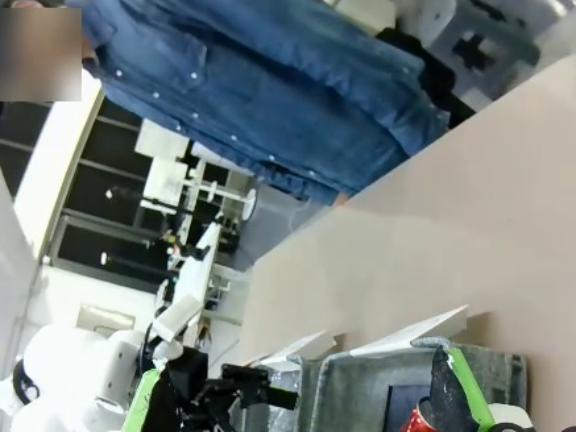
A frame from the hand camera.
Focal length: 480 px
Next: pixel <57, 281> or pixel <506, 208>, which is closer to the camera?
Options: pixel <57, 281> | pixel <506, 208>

pixel <506, 208>

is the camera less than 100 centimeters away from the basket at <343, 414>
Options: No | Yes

Yes

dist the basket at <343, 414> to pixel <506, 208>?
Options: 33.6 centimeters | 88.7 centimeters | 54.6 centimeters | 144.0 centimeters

33.6 centimeters

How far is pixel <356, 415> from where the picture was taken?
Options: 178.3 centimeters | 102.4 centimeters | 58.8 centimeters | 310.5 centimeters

58.8 centimeters

